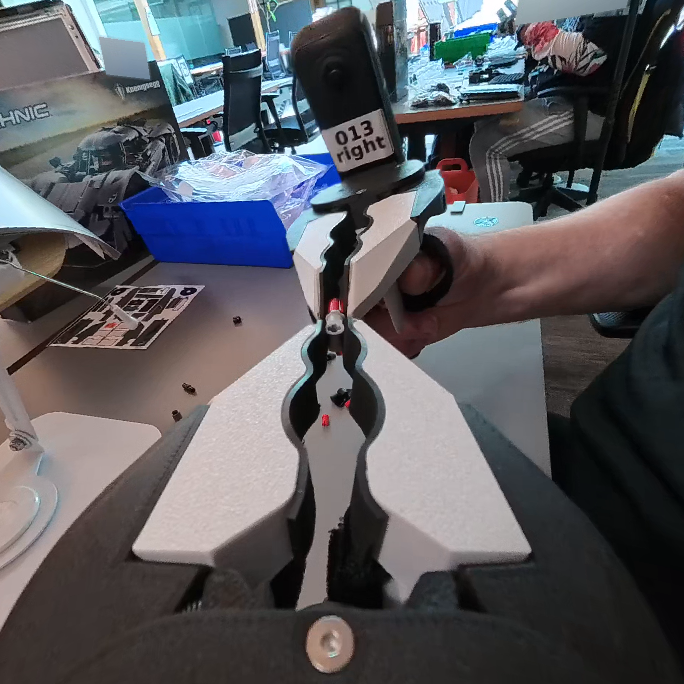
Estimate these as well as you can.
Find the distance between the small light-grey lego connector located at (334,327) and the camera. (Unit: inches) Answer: 5.4 inches
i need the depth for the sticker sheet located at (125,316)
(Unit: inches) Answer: 20.7 inches
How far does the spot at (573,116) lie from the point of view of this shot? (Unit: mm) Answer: 1723 millimetres
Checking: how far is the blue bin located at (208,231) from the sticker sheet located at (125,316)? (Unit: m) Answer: 0.169 metres
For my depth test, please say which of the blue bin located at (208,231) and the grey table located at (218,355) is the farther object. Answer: The blue bin
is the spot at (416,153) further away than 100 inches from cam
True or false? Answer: False
